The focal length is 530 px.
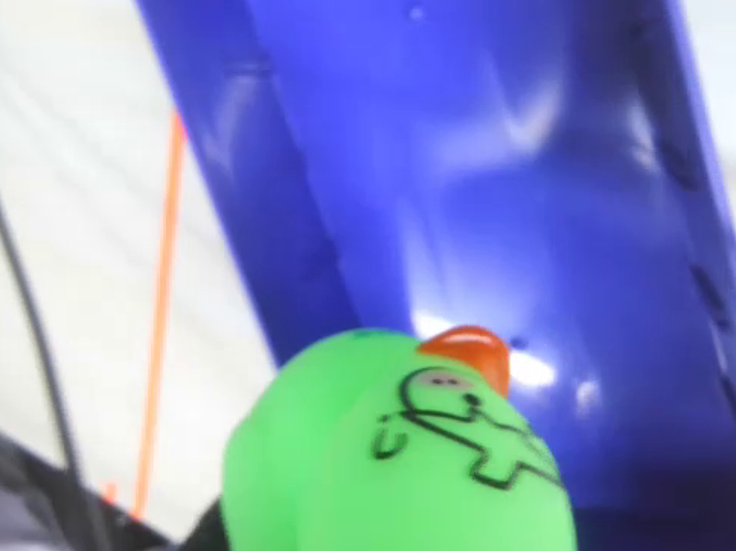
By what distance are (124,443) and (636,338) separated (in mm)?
235

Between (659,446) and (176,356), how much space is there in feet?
0.643

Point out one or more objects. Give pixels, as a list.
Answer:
- green duck (407,519)

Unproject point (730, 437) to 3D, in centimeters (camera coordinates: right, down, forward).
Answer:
(10.9, 5.0, 17.1)

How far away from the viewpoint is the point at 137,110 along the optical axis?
0.240m

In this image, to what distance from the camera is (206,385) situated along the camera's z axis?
0.779ft

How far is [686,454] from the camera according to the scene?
0.576 feet

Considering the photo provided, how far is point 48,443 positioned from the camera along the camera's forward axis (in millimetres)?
279

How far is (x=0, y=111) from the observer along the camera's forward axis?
0.272 metres

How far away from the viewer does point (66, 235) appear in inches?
10.29

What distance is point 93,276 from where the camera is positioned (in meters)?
0.257

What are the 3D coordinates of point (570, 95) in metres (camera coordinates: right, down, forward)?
(0.061, -0.055, 0.178)

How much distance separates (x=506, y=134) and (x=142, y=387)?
0.199 metres

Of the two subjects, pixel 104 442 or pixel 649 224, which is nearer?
pixel 649 224

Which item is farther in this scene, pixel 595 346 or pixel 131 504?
pixel 131 504

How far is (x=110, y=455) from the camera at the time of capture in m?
0.262

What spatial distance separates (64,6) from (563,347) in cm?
26.8
